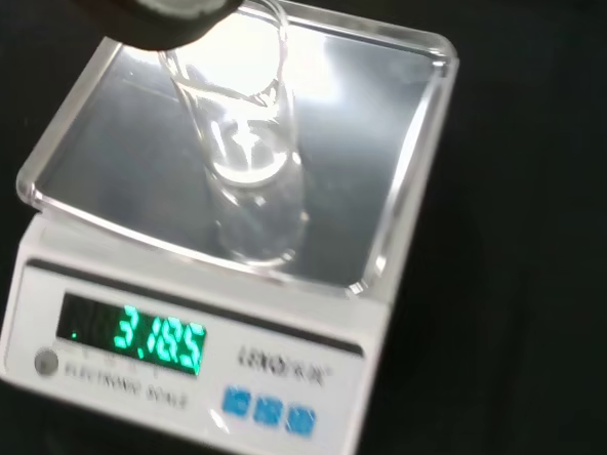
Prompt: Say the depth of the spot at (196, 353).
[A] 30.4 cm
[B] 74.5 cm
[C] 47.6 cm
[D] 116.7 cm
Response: A

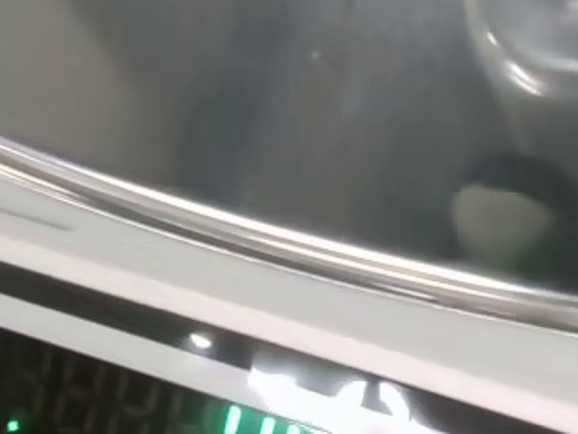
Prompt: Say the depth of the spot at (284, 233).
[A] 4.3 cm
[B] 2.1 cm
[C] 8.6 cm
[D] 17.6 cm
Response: D

